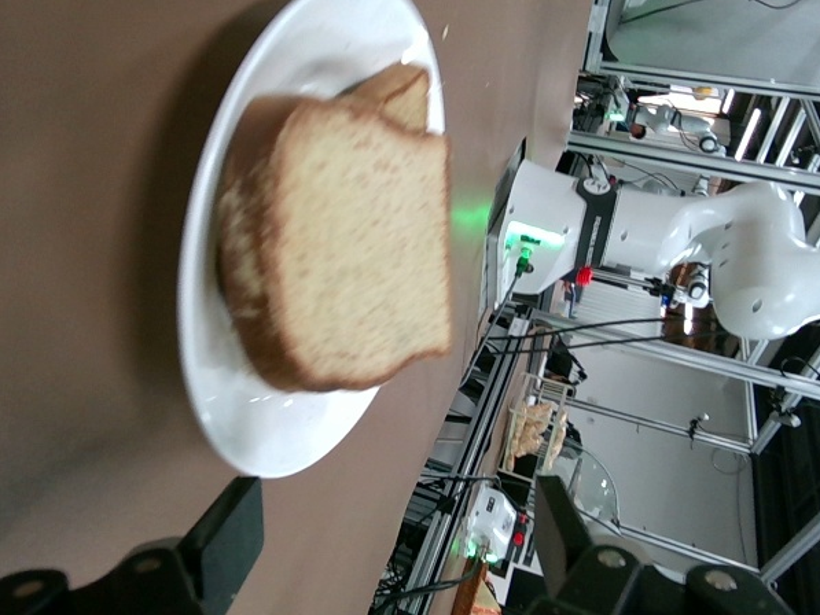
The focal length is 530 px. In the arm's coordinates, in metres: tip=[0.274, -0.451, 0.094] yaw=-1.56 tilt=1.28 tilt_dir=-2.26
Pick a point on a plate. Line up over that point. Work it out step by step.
Plate: pixel (353, 25)
Going straight down, the gripper lands at: (212, 425)
Error right in the image ≈ 0.137 m
Error up in the image ≈ 0.091 m
Image right, in the arm's axes = (cos(yaw), sin(yaw)) = (cos(-1.56), sin(-1.56)) = (0.011, -1.000)
Image up, in the arm's axes = (-sin(yaw), cos(yaw)) = (1.000, 0.011)
Move = error right · image right + error up · image up = 0.137 · (0.011, -1.000) + 0.091 · (1.000, 0.011) = (0.093, -0.136) m
Goal = tip + move = (0.274, -0.451) + (0.093, -0.136) = (0.367, -0.587) m
Length of the move = √(0.093² + (-0.136)²) = 0.165 m
Lined up before the move (within 0.02 m)? 0.165 ≥ 0.02, so no
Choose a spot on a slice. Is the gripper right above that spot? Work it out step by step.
Slice: pixel (335, 202)
Going straight down, the gripper lands at: (212, 425)
Error right in the image ≈ 0.064 m
Error up in the image ≈ 0.056 m
Image right, in the arm's axes = (cos(yaw), sin(yaw)) = (cos(-1.56), sin(-1.56)) = (0.011, -1.000)
Image up, in the arm's axes = (-sin(yaw), cos(yaw)) = (1.000, 0.011)
Move = error right · image right + error up · image up = 0.064 · (0.011, -1.000) + 0.056 · (1.000, 0.011) = (0.057, -0.063) m
Goal = tip + move = (0.274, -0.451) + (0.057, -0.063) = (0.331, -0.514) m
Length of the move = √(0.057² + (-0.063)²) = 0.085 m
Lined up (within 0.02 m)? 0.085 ≥ 0.02, so no
